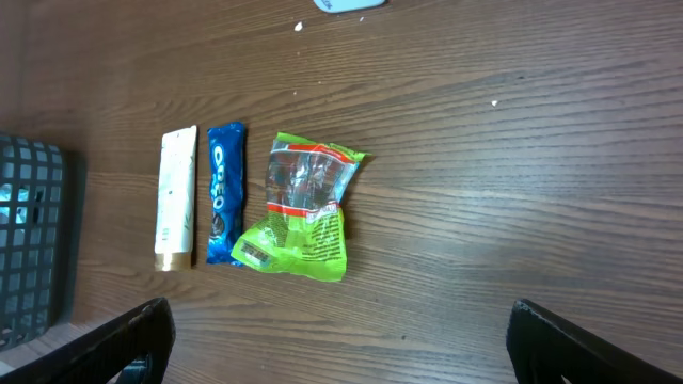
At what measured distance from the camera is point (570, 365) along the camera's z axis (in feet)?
0.229

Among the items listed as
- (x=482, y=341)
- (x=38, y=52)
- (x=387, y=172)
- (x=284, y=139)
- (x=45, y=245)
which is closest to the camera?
(x=482, y=341)

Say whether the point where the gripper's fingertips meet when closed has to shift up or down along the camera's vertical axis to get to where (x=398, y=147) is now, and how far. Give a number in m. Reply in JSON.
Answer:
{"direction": "up", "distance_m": 0.082}

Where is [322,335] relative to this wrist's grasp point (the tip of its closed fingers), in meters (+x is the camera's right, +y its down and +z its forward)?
(-0.018, 0.140, 0.320)

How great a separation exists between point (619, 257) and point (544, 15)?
23.4 cm

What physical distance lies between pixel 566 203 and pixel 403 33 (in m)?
0.245

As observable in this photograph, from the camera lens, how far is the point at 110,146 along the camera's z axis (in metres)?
0.627

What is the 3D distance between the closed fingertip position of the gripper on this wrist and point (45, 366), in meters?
0.062

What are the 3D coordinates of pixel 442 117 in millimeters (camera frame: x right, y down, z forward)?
(111, -77, 368)

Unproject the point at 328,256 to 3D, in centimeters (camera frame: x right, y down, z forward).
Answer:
(-1.1, 7.1, 37.3)

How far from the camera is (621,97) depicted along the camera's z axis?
0.986 feet

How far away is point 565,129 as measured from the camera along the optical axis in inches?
12.52

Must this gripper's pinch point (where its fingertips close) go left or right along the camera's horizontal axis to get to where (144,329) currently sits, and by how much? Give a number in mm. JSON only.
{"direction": "left", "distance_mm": 46}

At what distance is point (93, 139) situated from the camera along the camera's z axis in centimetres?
65.3

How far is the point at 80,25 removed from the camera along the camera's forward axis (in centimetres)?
70.0

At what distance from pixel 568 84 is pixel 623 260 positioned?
164 mm

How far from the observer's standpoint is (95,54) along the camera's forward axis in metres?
0.669

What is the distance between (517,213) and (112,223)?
25.08 inches

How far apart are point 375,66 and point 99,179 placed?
55.1 centimetres

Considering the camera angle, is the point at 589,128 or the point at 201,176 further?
the point at 201,176

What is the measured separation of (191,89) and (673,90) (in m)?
0.575

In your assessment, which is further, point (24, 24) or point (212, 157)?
point (24, 24)

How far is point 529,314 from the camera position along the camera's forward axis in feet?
0.277

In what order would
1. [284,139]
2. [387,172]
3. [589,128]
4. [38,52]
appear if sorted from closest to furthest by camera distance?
[589,128]
[387,172]
[284,139]
[38,52]

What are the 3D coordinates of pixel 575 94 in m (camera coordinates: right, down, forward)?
(0.219, -0.088, 0.316)

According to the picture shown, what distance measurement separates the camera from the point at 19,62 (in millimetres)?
807

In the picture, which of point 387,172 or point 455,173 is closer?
point 455,173
